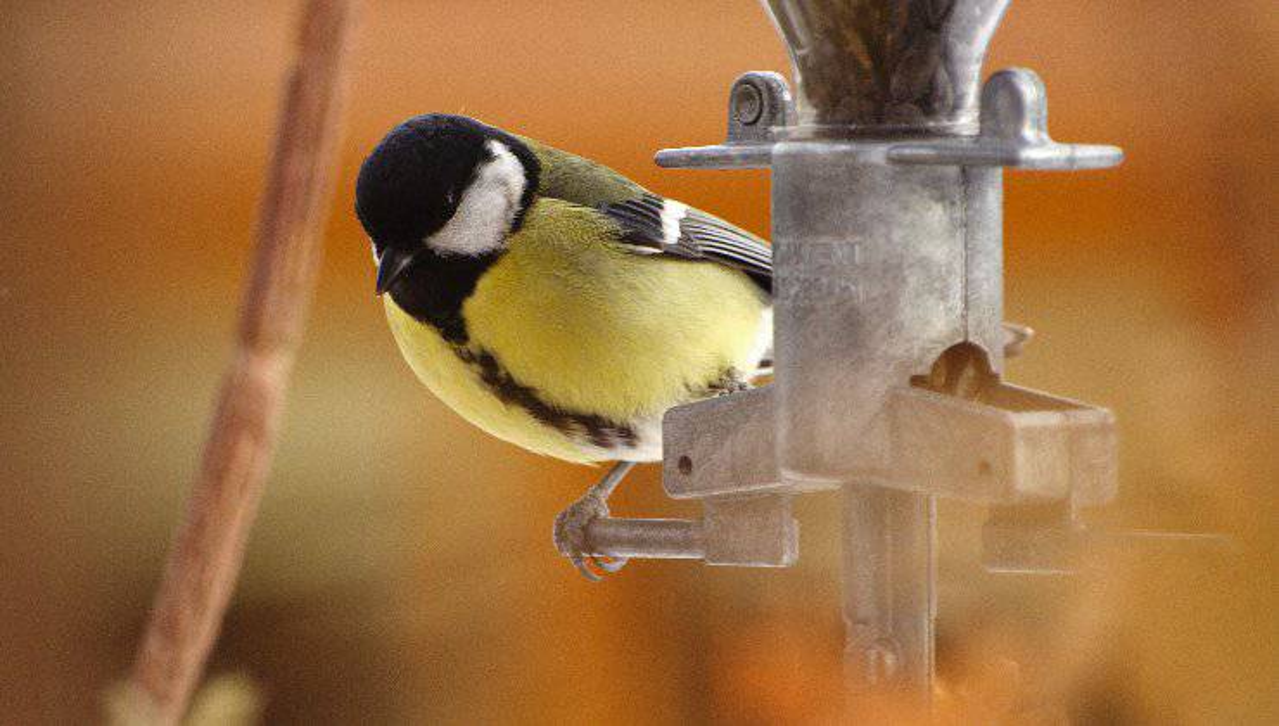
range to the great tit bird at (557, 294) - 39.9cm
